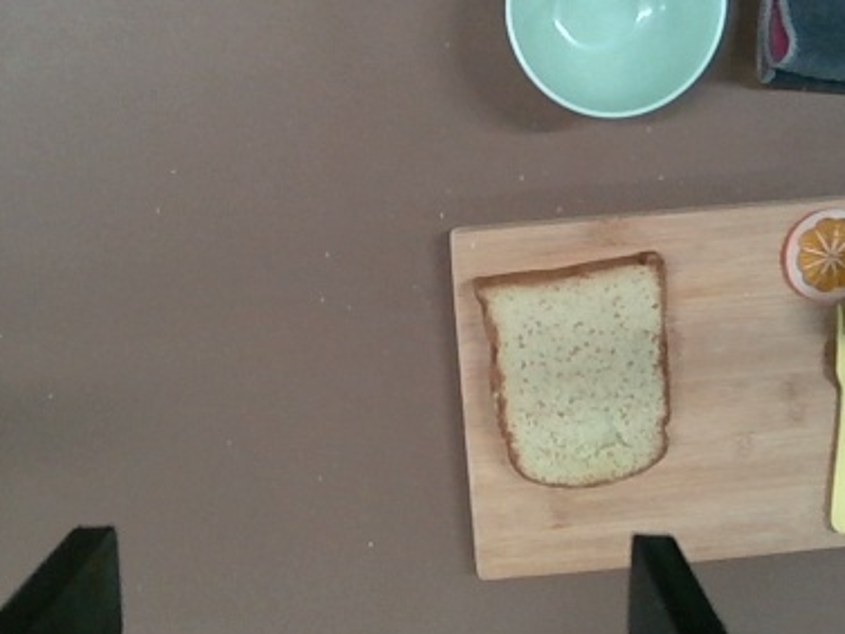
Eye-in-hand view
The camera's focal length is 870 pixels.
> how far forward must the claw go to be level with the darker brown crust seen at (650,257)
369 millimetres forward.
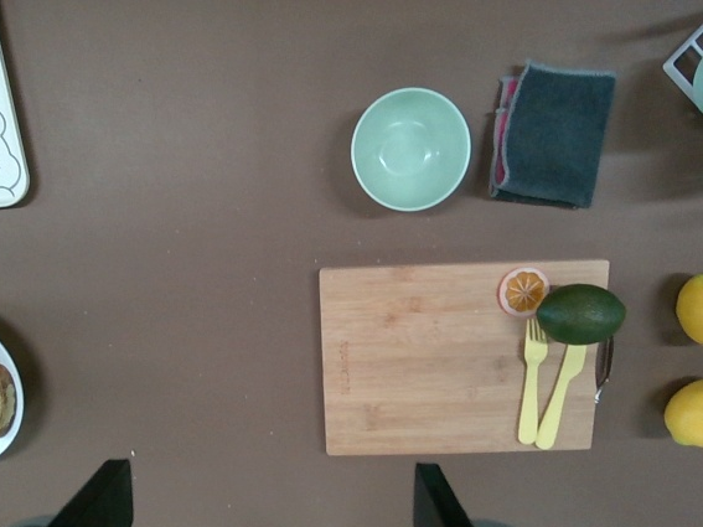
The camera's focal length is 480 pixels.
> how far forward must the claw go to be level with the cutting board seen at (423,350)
403 millimetres forward.
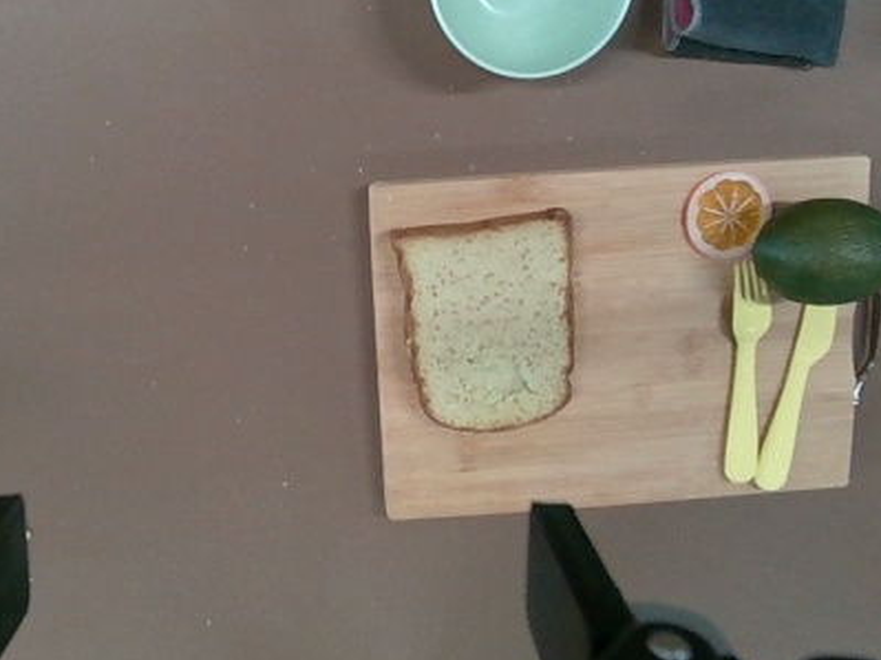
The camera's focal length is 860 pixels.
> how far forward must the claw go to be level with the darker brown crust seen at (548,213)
395 millimetres forward.
